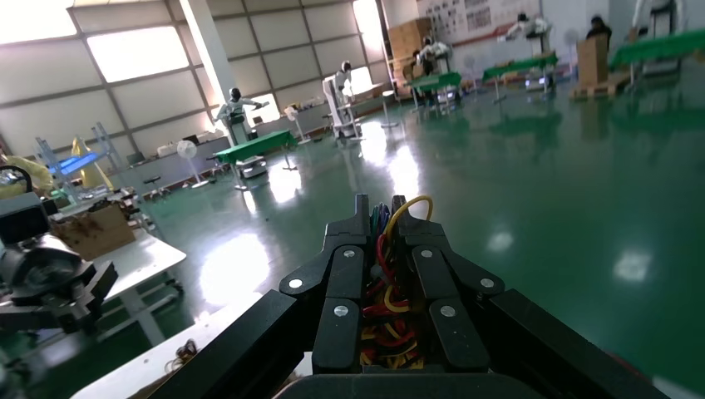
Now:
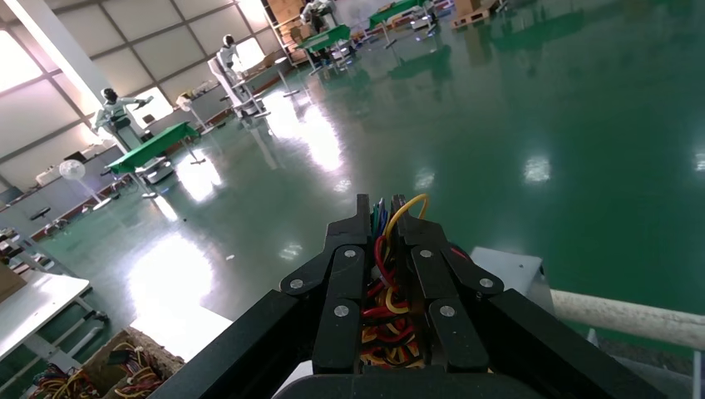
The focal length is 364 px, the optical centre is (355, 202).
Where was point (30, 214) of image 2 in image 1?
[144, 178]
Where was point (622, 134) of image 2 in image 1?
out of view
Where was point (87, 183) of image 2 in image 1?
[194, 163]
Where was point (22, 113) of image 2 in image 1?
[163, 94]
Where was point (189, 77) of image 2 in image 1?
[301, 91]
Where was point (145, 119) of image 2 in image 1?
[255, 119]
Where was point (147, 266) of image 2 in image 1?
[225, 252]
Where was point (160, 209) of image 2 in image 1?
[246, 202]
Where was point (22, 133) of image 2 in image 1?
[159, 110]
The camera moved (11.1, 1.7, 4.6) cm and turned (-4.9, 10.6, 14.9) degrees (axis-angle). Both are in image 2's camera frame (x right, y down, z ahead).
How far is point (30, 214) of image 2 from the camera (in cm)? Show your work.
Same point in image 1: (144, 178)
Lens distortion: small
With the camera's turn undone = (144, 178) rotated by (4.9, -10.6, -14.9) degrees = (39, 214)
Disparity in x = 39 - 30 = 9 px, too small to triangulate
Depth by eye: about 600.3 cm
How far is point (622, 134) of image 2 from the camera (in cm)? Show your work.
Same point in image 1: out of view, so can't triangulate
Depth by eye: about 216.4 cm
